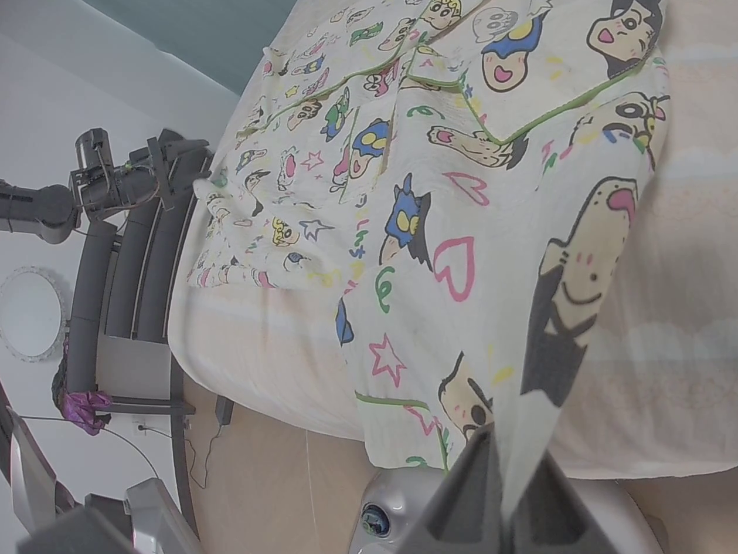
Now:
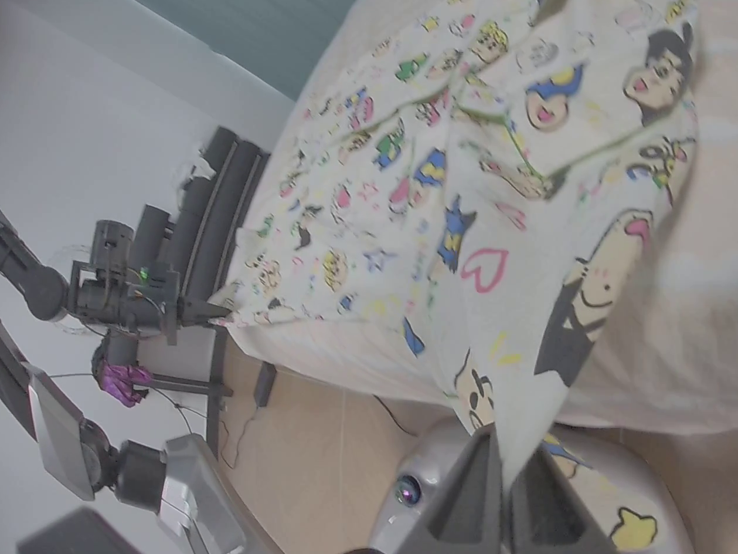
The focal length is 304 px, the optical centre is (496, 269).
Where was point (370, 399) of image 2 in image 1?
hidden
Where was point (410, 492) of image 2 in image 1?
[378, 522]
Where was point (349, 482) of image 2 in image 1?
[320, 499]
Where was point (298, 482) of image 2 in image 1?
[270, 501]
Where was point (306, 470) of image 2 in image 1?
[277, 488]
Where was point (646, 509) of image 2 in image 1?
[618, 531]
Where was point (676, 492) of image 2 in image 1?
[648, 495]
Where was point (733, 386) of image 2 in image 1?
[708, 462]
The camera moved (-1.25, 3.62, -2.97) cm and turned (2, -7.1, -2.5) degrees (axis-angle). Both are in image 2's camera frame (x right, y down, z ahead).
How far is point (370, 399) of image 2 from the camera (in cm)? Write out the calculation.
Match in image 1: hidden, so can't triangulate
Estimated depth ≈ 83.1 cm
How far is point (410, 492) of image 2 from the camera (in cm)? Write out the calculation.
Match in image 1: (378, 522)
Lens distortion: too large to triangulate
Estimated depth ≈ 34.3 cm
